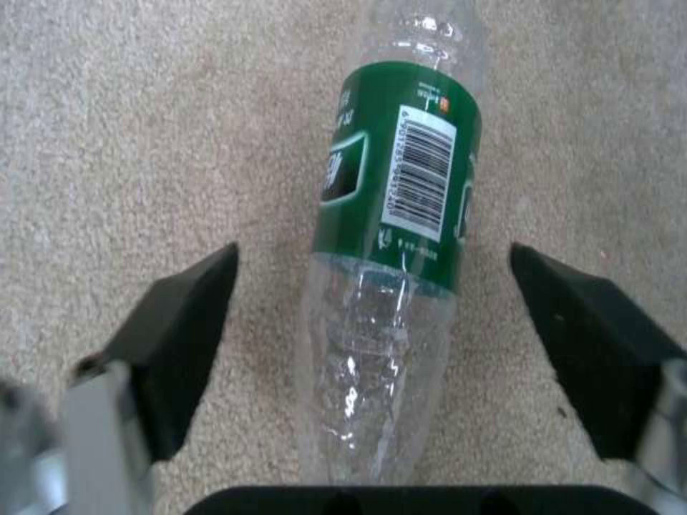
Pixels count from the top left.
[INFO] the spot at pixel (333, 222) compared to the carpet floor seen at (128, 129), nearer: the spot at pixel (333, 222)
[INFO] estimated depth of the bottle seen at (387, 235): 113 mm
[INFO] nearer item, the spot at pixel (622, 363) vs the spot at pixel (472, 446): the spot at pixel (622, 363)
